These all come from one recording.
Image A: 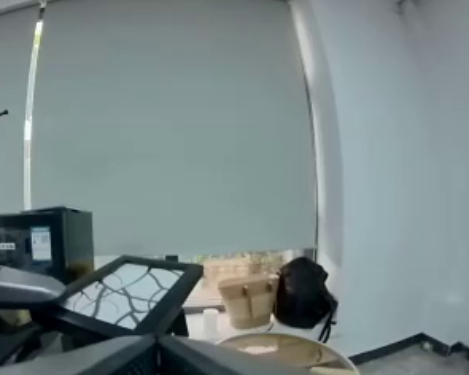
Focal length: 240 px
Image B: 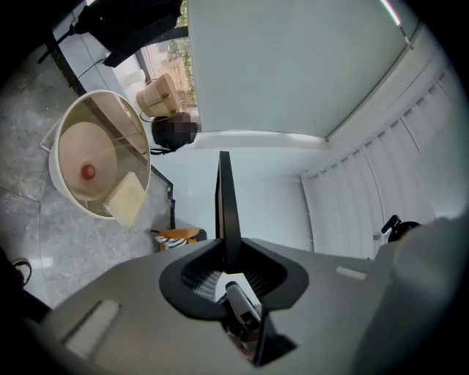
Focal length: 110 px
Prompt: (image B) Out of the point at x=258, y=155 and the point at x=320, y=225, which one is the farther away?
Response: the point at x=320, y=225

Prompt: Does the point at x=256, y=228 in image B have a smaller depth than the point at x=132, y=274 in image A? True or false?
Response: false

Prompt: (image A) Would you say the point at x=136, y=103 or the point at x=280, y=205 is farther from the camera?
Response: the point at x=280, y=205

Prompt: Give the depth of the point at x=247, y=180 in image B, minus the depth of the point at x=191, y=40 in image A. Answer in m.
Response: 0.68 metres

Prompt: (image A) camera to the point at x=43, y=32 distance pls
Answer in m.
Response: approx. 1.08 metres

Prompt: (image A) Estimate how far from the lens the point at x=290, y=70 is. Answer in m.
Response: approx. 1.54 metres

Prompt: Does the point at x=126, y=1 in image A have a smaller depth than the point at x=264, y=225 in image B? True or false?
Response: true

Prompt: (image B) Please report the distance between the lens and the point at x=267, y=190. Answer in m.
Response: approx. 2.02 metres

